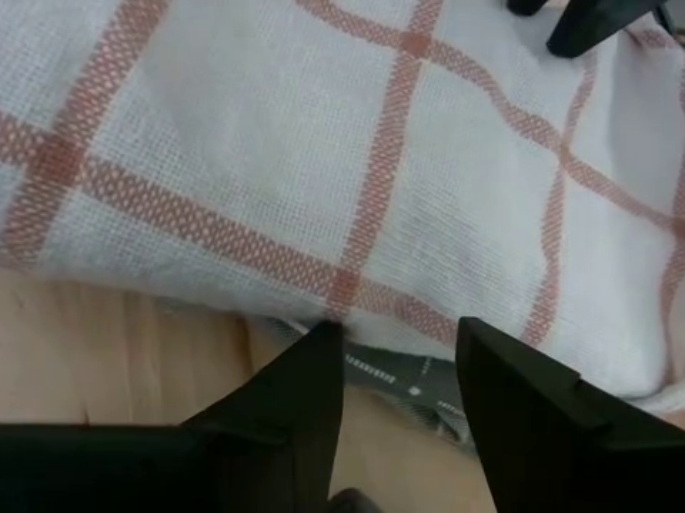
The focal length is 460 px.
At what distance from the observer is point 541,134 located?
0.14m

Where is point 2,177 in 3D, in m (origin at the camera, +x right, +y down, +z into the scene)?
(-0.058, -0.013, 0.078)

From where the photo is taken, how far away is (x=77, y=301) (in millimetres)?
134

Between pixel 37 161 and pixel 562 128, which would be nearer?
pixel 37 161

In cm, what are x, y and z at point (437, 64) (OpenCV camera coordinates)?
(2.5, -5.1, 12.2)

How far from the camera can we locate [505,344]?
0.286 feet

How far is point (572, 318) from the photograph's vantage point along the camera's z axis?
0.407ft

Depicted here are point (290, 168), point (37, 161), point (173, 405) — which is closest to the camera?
point (37, 161)

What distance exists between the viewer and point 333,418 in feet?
0.28

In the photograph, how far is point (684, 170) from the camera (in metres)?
0.15

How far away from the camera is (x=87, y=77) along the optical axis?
3.24 inches

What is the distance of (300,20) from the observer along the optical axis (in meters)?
0.11

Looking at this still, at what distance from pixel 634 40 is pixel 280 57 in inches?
4.79

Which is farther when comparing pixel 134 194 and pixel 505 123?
pixel 505 123

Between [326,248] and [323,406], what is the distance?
3.9 cm

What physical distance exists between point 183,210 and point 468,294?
2.74 inches

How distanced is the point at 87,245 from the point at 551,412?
0.08 metres

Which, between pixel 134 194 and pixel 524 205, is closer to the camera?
pixel 134 194

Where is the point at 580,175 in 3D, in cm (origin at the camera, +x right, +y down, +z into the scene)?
(7.3, -2.5, 14.0)

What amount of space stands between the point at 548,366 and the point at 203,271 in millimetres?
67

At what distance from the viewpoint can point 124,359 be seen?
13.4 cm

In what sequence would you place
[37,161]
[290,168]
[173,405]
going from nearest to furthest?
[37,161]
[290,168]
[173,405]
